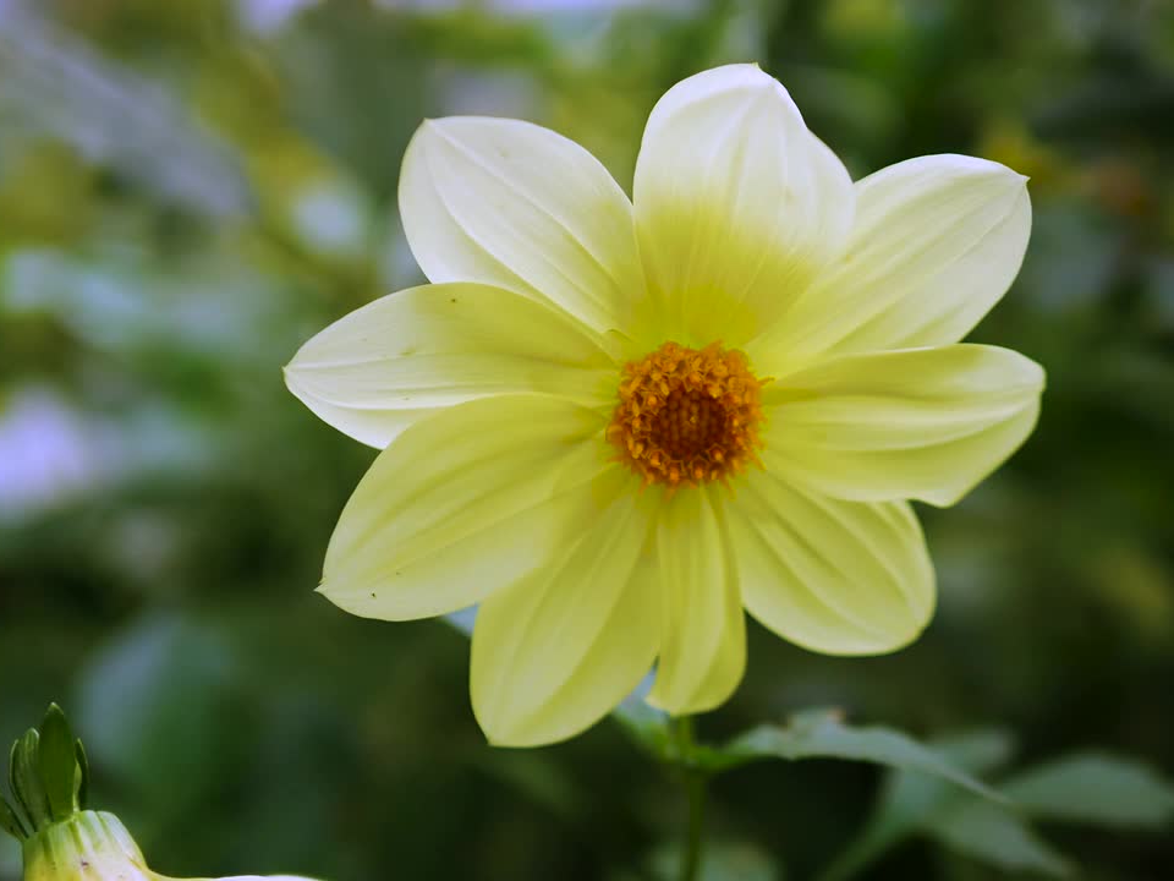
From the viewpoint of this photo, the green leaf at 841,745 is 18.4 centimetres away.
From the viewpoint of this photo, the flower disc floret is 19.0 centimetres away.
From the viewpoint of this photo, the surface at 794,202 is 18.0 centimetres away.
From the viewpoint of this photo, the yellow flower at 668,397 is 19.4 centimetres away.
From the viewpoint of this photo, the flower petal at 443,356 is 18.0 centimetres away.
